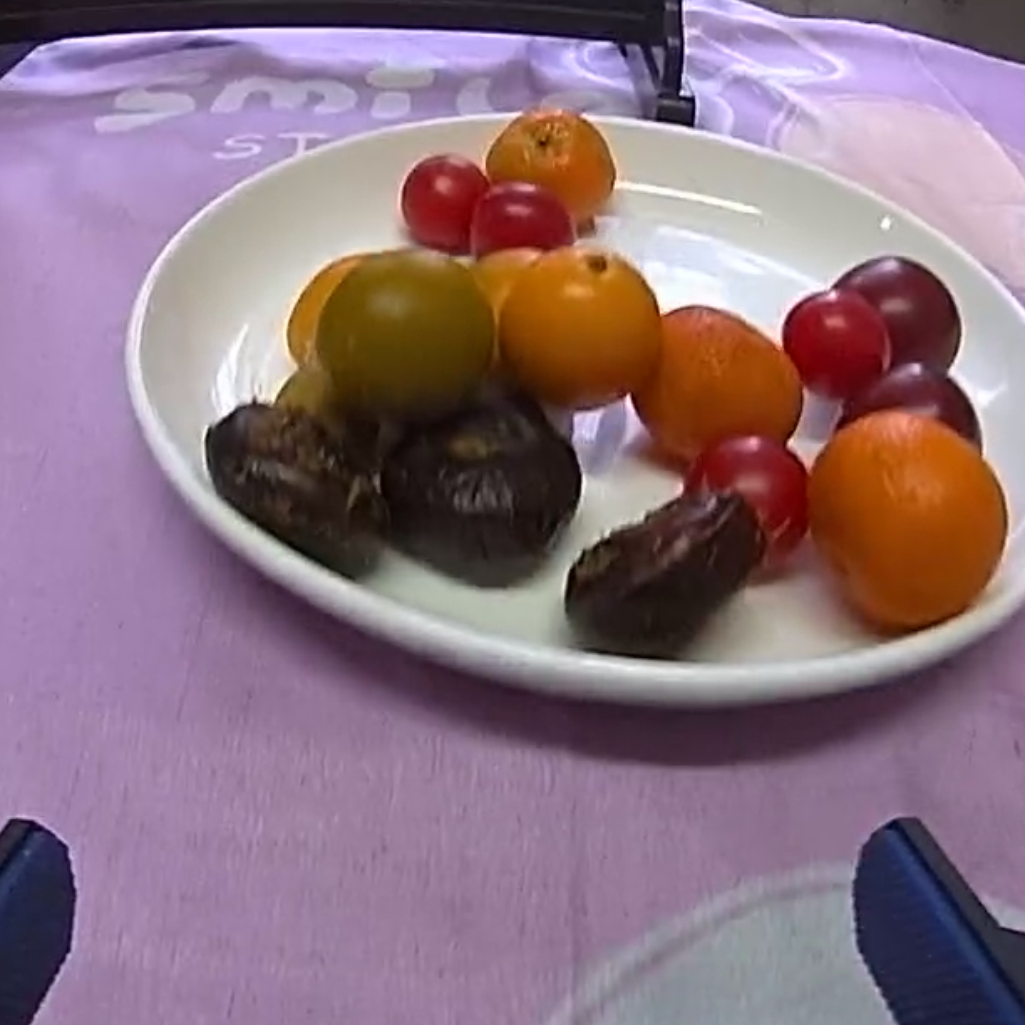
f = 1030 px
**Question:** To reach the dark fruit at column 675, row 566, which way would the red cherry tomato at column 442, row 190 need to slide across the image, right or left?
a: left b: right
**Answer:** b: right

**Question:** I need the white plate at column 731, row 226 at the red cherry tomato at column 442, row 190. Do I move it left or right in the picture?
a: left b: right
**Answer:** a: left

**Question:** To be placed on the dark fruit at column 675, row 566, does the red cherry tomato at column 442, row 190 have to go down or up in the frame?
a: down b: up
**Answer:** a: down

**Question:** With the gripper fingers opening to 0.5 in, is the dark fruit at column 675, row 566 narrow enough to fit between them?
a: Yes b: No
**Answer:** b: No

